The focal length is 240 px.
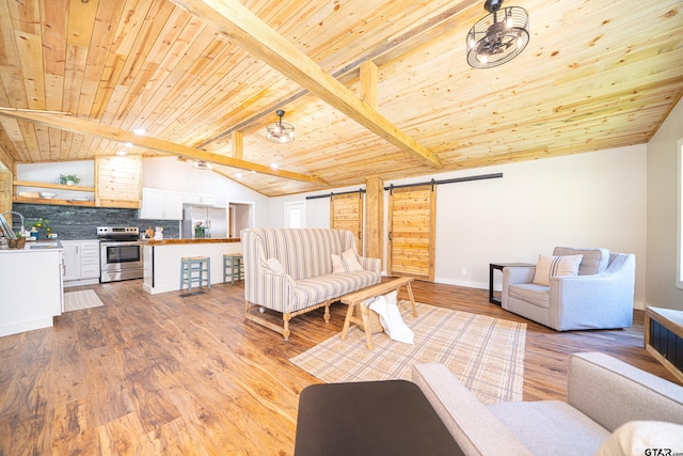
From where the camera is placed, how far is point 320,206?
285 inches

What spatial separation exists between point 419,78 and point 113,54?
3.14 meters

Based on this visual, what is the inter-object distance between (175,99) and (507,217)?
220 inches

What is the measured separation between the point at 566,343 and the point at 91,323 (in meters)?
5.30

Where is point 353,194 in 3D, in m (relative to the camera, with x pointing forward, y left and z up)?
(6.45, -0.33, 0.89)

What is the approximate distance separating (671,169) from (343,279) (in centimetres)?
409

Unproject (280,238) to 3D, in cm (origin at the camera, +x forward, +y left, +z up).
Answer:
(326, 83, -15)

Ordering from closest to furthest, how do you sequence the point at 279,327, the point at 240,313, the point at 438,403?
the point at 438,403, the point at 279,327, the point at 240,313

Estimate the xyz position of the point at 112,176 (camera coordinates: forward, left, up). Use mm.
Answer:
(5258, 5025, 1125)

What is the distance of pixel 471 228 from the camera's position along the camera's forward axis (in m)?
4.73

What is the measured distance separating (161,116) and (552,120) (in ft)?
18.3

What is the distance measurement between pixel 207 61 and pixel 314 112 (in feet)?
5.53

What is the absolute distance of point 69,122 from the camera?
9.14 feet

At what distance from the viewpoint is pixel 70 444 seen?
4.25ft

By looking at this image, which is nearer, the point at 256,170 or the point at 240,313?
the point at 240,313

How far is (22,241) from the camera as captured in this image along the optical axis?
2.88 m

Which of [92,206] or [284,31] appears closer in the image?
[284,31]

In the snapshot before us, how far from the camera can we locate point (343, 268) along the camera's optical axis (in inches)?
150

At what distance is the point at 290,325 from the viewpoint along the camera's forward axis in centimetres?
290

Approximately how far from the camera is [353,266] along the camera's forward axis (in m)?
3.85

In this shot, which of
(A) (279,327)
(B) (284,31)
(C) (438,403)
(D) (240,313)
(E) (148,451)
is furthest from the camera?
(D) (240,313)

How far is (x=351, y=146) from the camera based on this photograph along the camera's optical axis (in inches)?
184

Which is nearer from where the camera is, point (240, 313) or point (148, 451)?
point (148, 451)
